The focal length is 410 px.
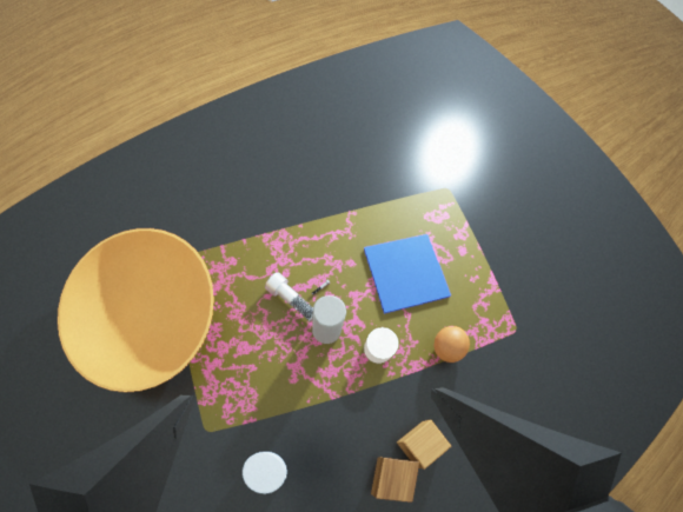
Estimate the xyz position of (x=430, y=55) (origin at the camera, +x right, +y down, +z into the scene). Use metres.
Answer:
(0.177, -0.379, 0.717)

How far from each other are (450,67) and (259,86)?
13.91 inches

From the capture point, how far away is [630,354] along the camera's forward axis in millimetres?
486

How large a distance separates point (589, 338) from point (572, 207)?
0.684 feet

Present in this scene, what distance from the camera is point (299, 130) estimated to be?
0.61m

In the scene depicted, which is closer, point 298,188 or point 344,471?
point 344,471

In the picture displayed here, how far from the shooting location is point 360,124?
621 millimetres

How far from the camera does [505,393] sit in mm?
456

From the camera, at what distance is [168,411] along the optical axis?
0.11m

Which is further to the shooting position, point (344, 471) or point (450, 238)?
point (450, 238)

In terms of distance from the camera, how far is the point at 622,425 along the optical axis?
1.451 feet

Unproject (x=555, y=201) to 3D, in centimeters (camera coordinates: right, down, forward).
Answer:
(33.5, -8.4, 58.7)

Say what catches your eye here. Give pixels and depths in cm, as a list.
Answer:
- ball (451, 344): 43.9 cm
- block (395, 479): 37.4 cm
- bowl (136, 310): 46.3 cm
- bolt (289, 296): 47.1 cm
- cap (380, 345): 44.5 cm
- cylinder (327, 319): 40.7 cm

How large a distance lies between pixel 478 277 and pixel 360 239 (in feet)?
0.53

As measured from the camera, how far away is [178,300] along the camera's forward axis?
0.47 meters

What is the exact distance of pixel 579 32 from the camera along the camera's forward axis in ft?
6.70

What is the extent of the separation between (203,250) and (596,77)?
2.28 meters
